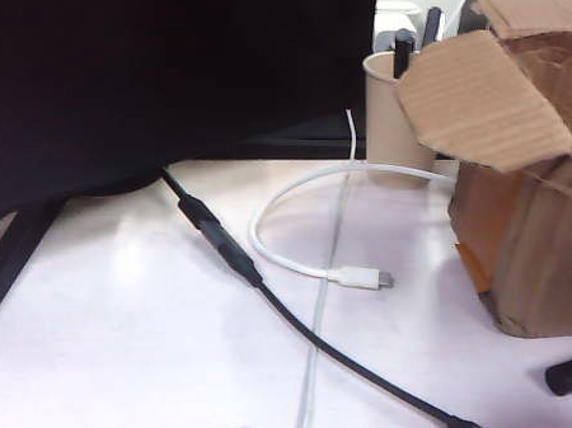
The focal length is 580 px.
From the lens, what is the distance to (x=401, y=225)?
1.378 feet

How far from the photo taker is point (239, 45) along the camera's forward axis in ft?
1.253

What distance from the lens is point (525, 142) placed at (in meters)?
0.238

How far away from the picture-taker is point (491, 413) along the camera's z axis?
0.276 meters

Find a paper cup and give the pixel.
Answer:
(395, 111)

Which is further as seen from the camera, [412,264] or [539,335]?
[412,264]

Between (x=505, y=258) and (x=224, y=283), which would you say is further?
(x=224, y=283)

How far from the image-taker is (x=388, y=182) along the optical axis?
0.468 metres

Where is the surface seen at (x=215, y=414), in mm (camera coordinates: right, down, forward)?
(-33, 96, 274)

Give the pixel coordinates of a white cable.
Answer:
[354,278]

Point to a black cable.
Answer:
(351, 360)

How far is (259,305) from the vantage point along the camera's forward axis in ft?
1.123

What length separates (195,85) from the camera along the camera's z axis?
37.8cm

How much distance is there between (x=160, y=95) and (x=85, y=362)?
16.8 cm

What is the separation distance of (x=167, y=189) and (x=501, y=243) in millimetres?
261

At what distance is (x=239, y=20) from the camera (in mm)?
373

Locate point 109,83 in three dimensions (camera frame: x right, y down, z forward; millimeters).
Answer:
(-104, -77, 345)

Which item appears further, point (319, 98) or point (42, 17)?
point (319, 98)

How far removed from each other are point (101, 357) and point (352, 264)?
0.164 metres

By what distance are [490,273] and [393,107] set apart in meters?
0.155
